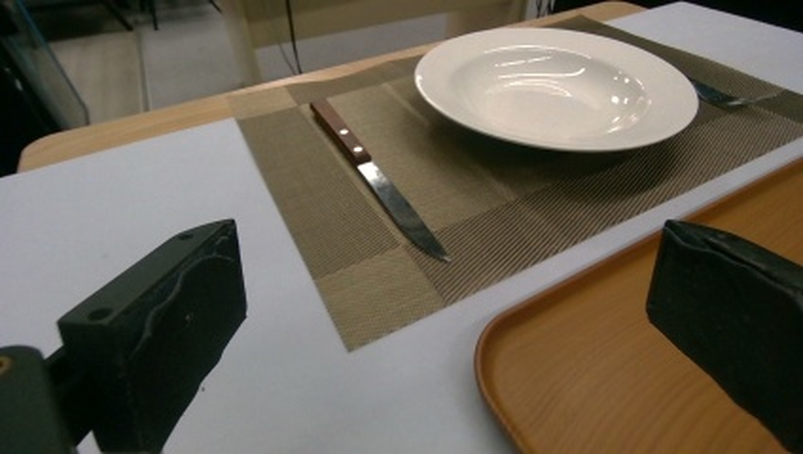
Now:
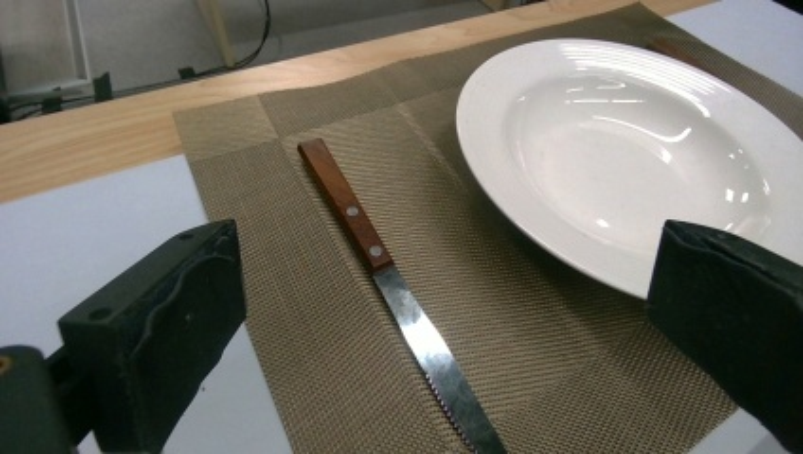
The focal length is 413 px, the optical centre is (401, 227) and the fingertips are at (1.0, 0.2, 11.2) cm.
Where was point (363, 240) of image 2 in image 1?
[350, 145]
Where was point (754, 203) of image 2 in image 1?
[631, 100]
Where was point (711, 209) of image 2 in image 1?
[603, 112]
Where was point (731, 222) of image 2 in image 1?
[618, 116]
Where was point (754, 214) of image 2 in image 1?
[634, 108]
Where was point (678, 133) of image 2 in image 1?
[576, 72]
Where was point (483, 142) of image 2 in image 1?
[433, 84]
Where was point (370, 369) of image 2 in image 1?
[351, 210]
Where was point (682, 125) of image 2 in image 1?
[578, 67]
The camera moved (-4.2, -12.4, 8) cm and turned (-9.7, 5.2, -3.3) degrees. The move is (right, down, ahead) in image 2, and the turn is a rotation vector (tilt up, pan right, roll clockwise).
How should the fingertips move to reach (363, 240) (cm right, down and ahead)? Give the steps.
Same point in image 1: (350, 145)
Lens distortion: small
Without the rotation = (350, 145) rotated by (9.7, -5.2, 3.3) degrees = (315, 63)
Disparity in y = 63 - 240 = -177 px
Pixels from centre = 63 - 227 = -164 px
Depth = (focal length × move down - pixels from centre × move ahead) / disparity = (413 × (-12.4) - (-164) × 8) / (-177) = (-5121.2 - (-1312)) / (-177) = -3809.2 / (-177) = 21.5 cm
Right of the camera = (x - centre x) × depth / focal length = (363 - 401) × 21.5 / 413 = -2.0 cm
Down from the camera = (y - centre y) × depth / focal length = (240 - 227) × 21.5 / 413 = 0.7 cm
From the fingertips = (right, down, depth) - fingertips = (-2.0, 0.7, 21.5) - (1.0, 0.2, 11.2) = (-3.0, 0.5, 10.3) cm
Between the fingers? no
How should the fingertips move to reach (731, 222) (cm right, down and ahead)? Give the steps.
Same point in image 1: (618, 116)
Lens distortion: small
Without the rotation = (618, 116) rotated by (9.7, -5.2, 3.3) degrees = (591, 56)
Disparity in y = 56 - 222 = -166 px
Pixels from centre = 56 - 227 = -171 px
Depth = (focal length × move down - pixels from centre × move ahead) / disparity = (413 × (-12.4) - (-171) × 8) / (-166) = (-5121.2 - (-1368)) / (-166) = -3753.2 / (-166) = 22.6 cm
Right of the camera ≈ 18.3 cm
Down from the camera ≈ -0.3 cm
From the fingertips = (right, down, depth) - fingertips = (18.3, -0.3, 22.6) - (1.0, 0.2, 11.2) = (17.3, -0.5, 11.4) cm
Between the fingers? no
